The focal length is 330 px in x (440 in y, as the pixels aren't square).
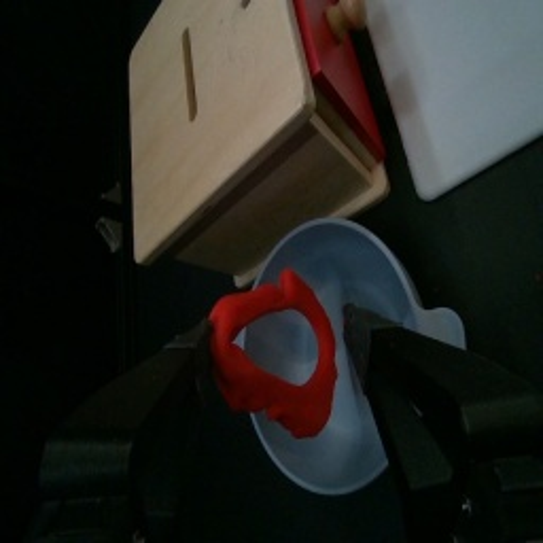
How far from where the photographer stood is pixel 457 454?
7.5cm

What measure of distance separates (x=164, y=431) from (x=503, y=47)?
22.8 cm

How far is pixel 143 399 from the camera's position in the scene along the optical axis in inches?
3.31

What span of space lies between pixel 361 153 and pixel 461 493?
0.163 m

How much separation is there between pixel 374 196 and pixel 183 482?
0.175 m

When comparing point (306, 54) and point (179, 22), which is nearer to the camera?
point (306, 54)

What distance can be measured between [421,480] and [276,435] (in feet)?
0.390

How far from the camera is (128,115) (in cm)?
47.8

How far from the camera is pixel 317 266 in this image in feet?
0.737

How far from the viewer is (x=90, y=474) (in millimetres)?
69

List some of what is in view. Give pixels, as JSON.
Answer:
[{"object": "red dough ring", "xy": [298, 404]}]

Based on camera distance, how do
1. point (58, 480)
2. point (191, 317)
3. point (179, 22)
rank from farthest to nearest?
point (191, 317) → point (179, 22) → point (58, 480)

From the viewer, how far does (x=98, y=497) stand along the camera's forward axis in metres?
0.069

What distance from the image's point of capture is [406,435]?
0.109 meters

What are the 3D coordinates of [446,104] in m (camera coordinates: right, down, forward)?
(0.108, -0.077, 0.202)

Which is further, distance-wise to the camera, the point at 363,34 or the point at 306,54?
the point at 363,34

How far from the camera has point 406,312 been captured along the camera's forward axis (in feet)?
0.628

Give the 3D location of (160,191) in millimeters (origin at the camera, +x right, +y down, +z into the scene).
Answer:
(-71, -39, 212)
